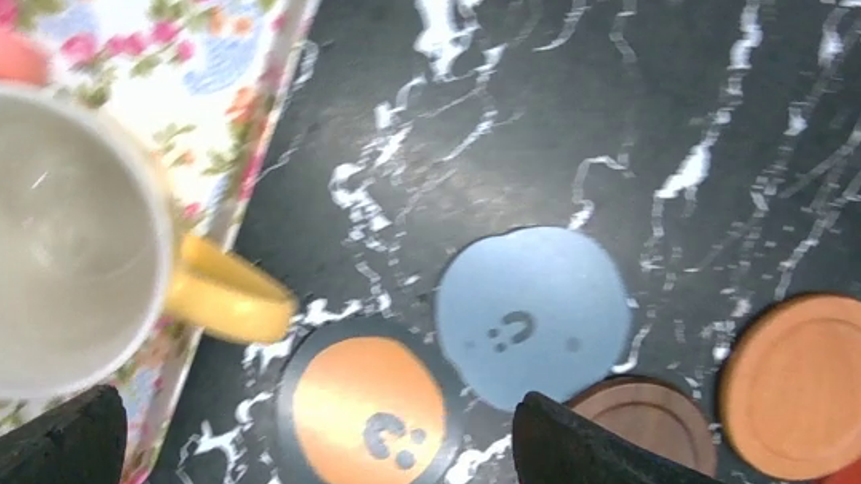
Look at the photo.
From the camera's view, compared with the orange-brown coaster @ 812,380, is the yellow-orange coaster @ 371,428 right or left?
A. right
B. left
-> B.
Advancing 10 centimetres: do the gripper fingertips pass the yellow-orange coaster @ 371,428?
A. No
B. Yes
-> B.
